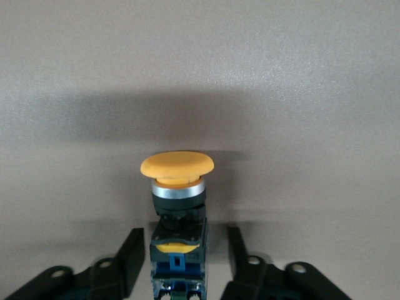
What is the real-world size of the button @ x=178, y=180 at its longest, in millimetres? 40 millimetres.
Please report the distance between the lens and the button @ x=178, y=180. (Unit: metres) 0.128 metres.
